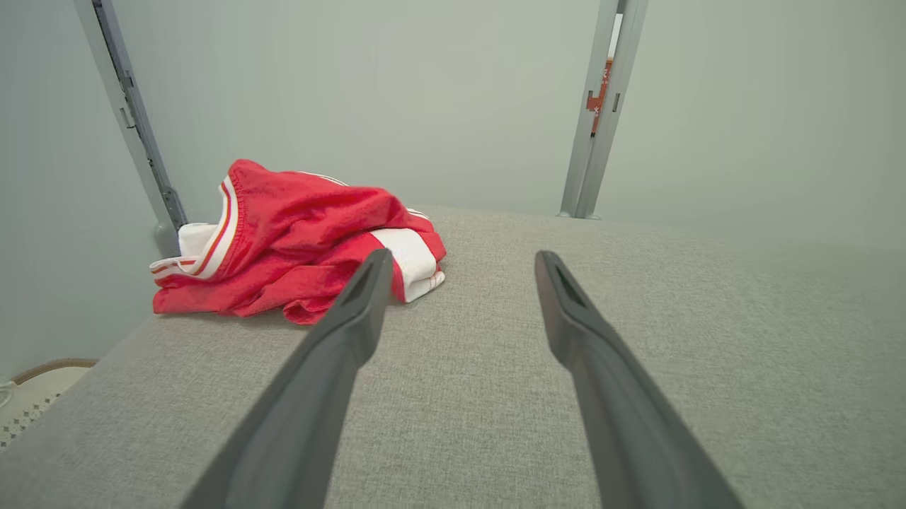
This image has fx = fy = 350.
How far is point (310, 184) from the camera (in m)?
0.300
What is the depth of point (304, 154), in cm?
79.1
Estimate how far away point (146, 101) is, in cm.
76.4
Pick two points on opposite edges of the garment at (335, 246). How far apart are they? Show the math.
True size ≈ 25.6 cm
Edge pixels: (177, 235), (446, 255)
Apparent size = √((446 - 177)² + (255 - 235)²) = 270 px
